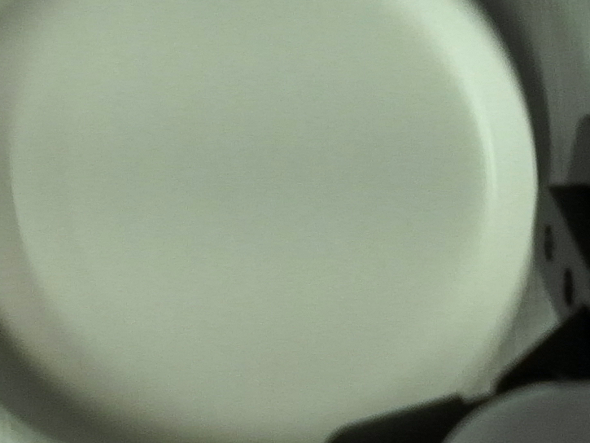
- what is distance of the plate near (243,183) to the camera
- It's about 36.5 cm away.
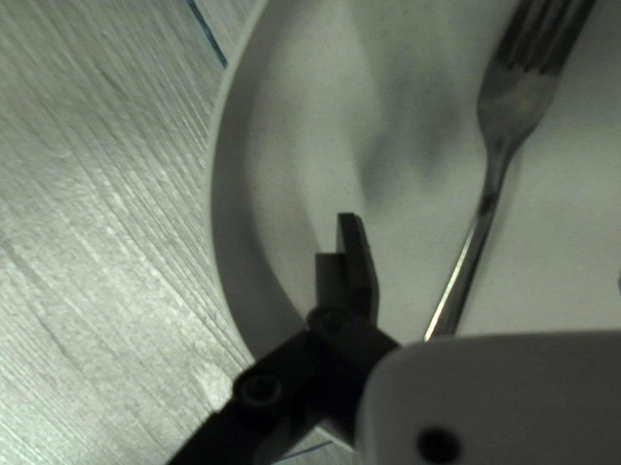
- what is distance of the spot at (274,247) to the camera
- It's about 17.4 cm away.
